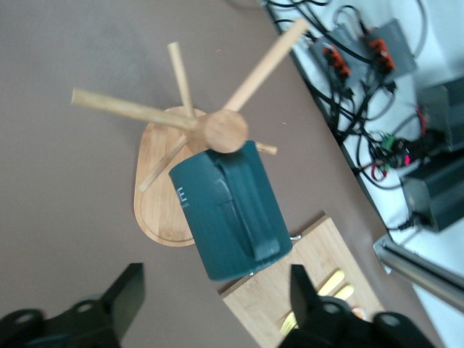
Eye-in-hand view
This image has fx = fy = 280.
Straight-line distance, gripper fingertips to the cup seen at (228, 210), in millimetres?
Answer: 52 millimetres.
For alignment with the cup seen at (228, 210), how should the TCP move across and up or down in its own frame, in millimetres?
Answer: Right: 6 millimetres / up: 35 millimetres.
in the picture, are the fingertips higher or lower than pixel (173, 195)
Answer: Lower.
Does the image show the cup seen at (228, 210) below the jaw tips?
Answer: No.
